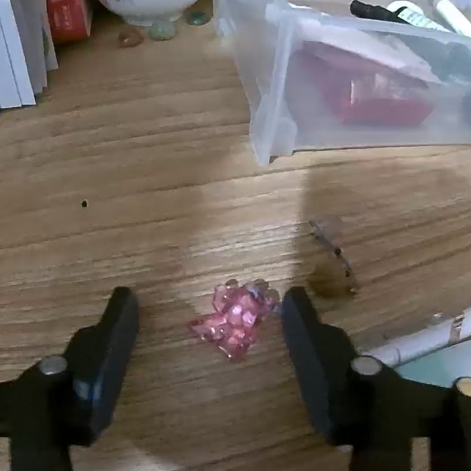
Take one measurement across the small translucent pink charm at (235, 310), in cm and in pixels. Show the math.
Actual size ≈ 2.0 cm
Edges: (212, 294), (257, 326)
Size in the image = √((257 - 212)² + (326 - 294)²) = 55 px
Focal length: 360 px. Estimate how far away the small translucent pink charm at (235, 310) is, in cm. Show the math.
Depth = focal length · actual size / size in the image = 360 · 2.0 / 55 = 13.1 cm
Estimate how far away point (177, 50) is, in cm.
23.9
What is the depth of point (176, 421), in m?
0.103
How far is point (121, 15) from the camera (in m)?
0.247
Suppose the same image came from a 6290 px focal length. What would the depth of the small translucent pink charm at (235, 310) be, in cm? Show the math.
Depth = focal length · actual size / size in the image = 6290 · 2.0 / 55 = 228.7 cm
